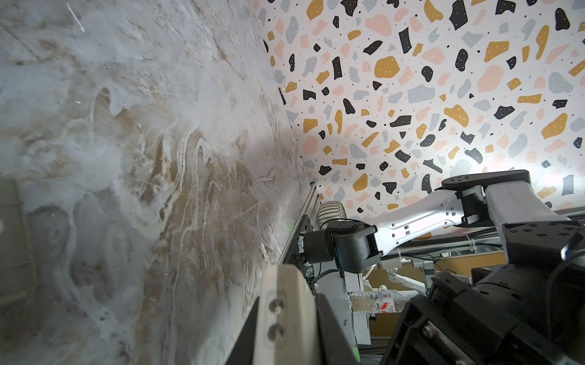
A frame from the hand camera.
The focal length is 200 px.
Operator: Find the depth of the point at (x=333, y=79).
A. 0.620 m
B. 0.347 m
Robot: A
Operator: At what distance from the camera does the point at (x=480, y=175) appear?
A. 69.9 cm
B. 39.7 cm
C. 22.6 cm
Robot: B
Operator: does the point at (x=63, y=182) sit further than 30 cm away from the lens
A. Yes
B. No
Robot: B
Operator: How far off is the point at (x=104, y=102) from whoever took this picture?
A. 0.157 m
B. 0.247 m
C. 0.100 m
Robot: A
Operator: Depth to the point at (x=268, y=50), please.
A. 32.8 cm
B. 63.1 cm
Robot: B
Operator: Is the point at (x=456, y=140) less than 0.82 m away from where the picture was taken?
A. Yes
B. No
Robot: A
